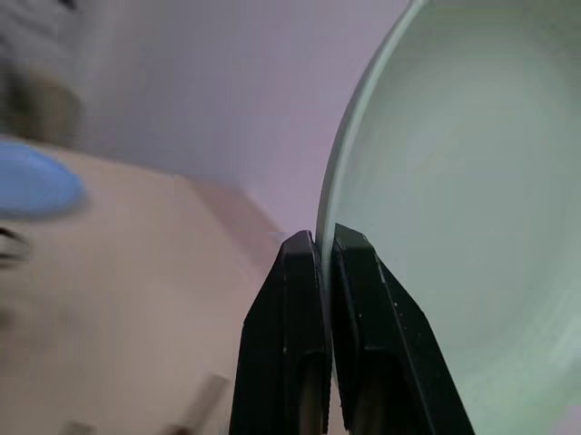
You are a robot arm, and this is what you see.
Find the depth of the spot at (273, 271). approximately 2.9 inches
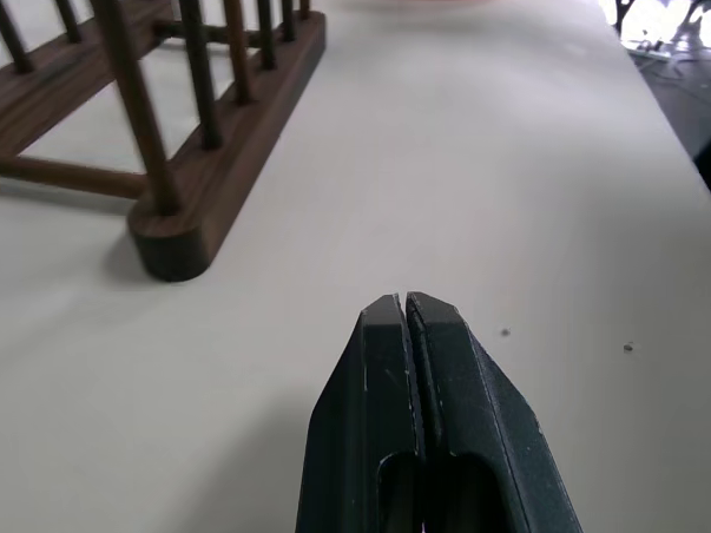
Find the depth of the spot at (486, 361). approximately 2.9 inches
